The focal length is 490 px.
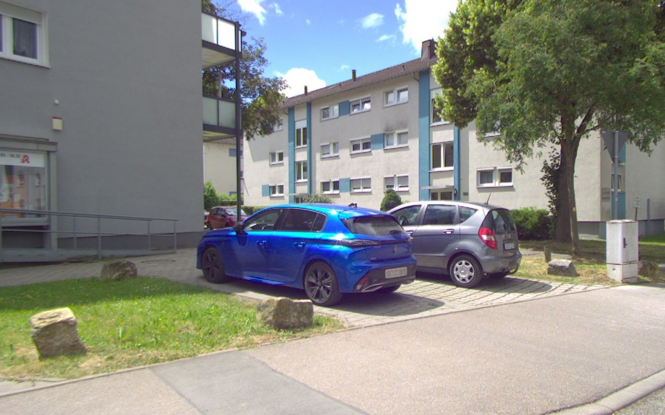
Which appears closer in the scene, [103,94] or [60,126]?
[60,126]

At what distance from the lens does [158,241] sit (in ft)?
49.3

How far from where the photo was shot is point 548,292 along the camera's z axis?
8341 mm

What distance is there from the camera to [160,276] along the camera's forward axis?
8.94m

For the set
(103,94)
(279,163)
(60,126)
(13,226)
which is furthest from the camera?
(279,163)

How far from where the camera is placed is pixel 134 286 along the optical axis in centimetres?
799

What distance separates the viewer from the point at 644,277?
983cm

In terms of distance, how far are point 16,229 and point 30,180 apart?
254 centimetres

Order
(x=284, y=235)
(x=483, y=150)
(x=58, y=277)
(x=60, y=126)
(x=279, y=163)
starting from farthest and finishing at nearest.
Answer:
(x=279, y=163) → (x=483, y=150) → (x=60, y=126) → (x=58, y=277) → (x=284, y=235)

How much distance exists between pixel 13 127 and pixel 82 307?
308 inches

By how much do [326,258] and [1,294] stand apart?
4753 millimetres

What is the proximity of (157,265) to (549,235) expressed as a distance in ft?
53.3

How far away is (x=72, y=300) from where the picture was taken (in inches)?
273

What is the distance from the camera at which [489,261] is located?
8830 millimetres

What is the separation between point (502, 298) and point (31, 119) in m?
11.7

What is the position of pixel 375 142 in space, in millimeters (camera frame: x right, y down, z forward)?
(2850, -4155, 32381)

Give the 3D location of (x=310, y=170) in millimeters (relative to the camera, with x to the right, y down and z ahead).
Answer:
(-1597, -2699, 37623)

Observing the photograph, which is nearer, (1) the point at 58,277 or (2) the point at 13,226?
(1) the point at 58,277

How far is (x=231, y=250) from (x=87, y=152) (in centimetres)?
723

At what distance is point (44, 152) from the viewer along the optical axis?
40.7 feet

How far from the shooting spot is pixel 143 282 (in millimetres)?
8306

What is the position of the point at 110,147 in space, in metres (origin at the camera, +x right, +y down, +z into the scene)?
(-6.11, -1.60, 13.96)

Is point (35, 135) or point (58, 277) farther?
point (35, 135)
